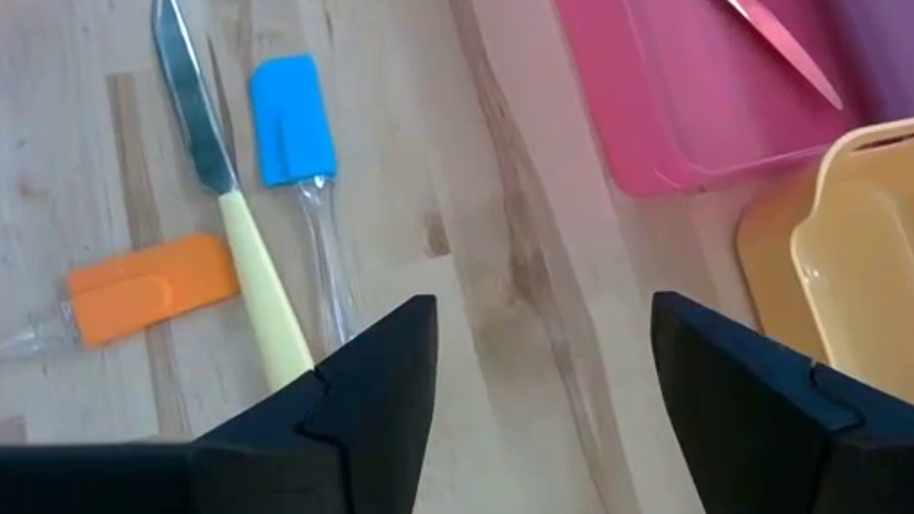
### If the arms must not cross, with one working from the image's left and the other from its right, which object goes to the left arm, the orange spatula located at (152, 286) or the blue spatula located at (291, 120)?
the orange spatula

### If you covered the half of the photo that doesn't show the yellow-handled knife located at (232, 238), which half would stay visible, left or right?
left

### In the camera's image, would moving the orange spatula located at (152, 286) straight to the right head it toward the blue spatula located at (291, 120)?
yes

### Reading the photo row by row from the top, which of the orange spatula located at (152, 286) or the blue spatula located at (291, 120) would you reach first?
the blue spatula

